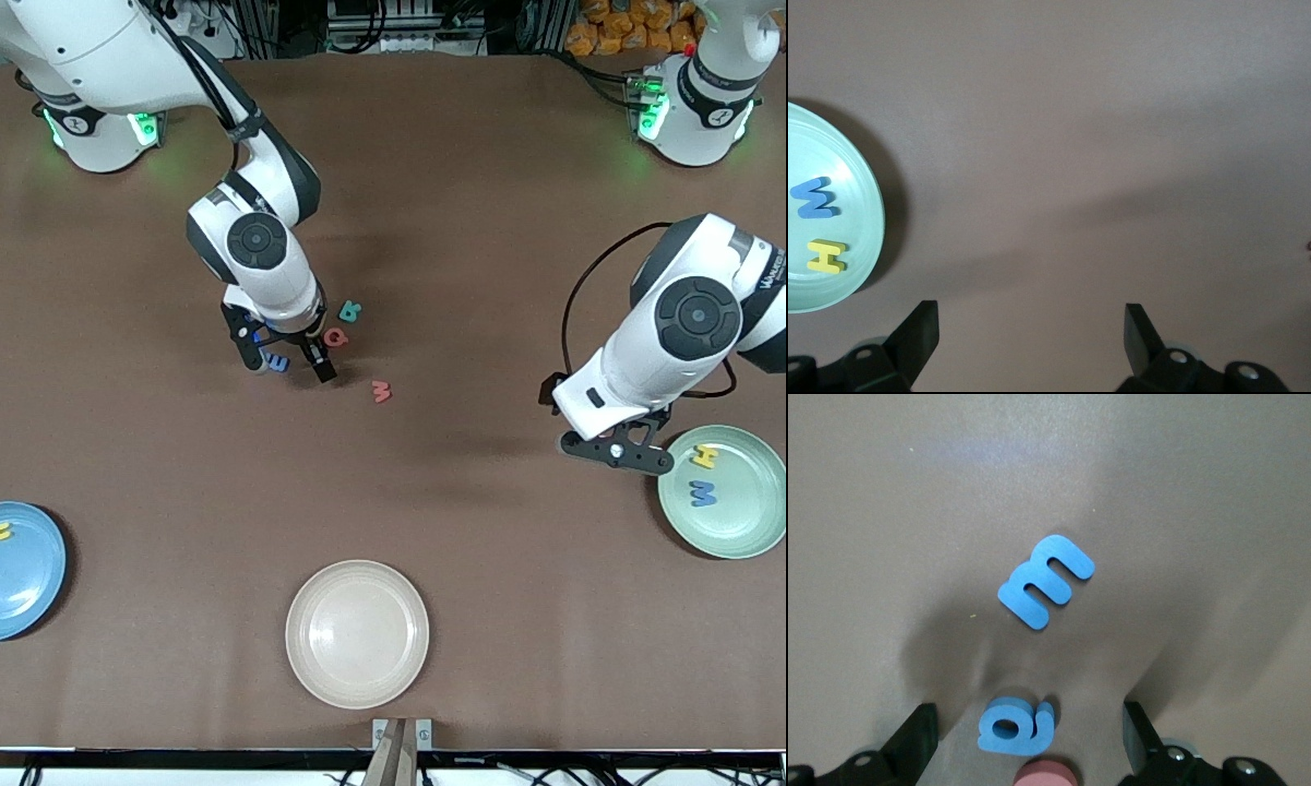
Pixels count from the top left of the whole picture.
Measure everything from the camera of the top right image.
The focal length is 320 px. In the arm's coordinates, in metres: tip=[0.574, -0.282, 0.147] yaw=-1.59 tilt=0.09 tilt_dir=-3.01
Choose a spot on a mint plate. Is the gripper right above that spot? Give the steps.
Mint plate: at (862, 205)
Spot straight below the gripper: (1039, 234)
Gap right in the image: about -0.166 m
Gap up in the image: about 0.036 m
Image right, in the arm's axes = (cos(yaw), sin(yaw)) = (cos(-1.59), sin(-1.59)) = (-0.019, -1.000)
Image up, in the arm's axes = (-sin(yaw), cos(yaw)) = (1.000, -0.019)
Move = gap right * image right + gap up * image up = -0.166 * (-0.019, -1.000) + 0.036 * (1.000, -0.019) = (0.039, 0.165) m
New position = tip + move = (0.574, -0.282) + (0.039, 0.165) = (0.613, -0.117) m
Length of the move = sqrt(0.039^2 + 0.165^2) = 0.170 m
Lined up (within 0.02 m)? 0.170 >= 0.02, so no
